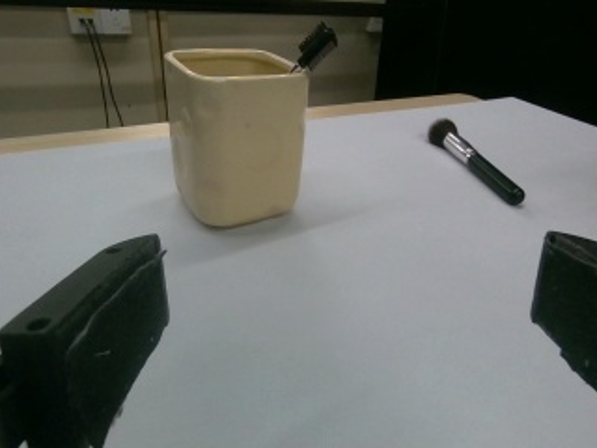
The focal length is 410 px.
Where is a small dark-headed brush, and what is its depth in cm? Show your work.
Pixel: (314, 45)
Edges: (291, 71), (333, 29)
Span in pixels = √((333 − 291)² + (71 − 29)²) = 59 px
Actual span ≈ 3.7 cm
Distance = focal length × actual span ÷ span in pixels = 410 × 3.7 ÷ 59 = 25.7 cm
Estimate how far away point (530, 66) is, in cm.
121.1
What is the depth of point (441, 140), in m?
0.46
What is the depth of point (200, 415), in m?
0.18
